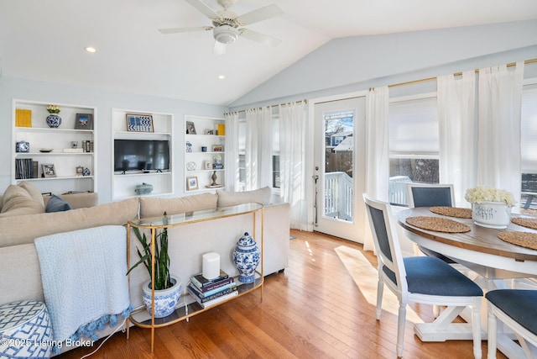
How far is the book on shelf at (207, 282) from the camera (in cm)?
203.7
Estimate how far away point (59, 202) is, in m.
1.988
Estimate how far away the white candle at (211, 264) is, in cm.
203.1
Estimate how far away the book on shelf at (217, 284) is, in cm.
200.4
